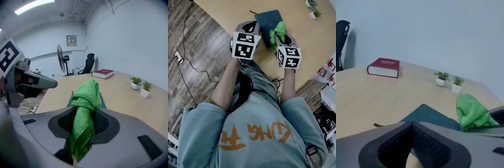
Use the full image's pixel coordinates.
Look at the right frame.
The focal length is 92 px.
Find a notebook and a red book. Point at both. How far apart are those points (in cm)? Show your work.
Notebook: pixel (424, 115), depth: about 24.8 cm
Red book: pixel (383, 67), depth: about 49.9 cm
Gap across the image: about 24.8 cm
Depth gap = 49.9 - 24.8 = 25.1 cm
Straight-line distance = sqrt(gap across the image^2 + depth gap^2) = sqrt(24.8^2 + 25.1^2) = 35.3 cm
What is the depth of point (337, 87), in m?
0.305
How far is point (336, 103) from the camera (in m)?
0.230
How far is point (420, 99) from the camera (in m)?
0.353
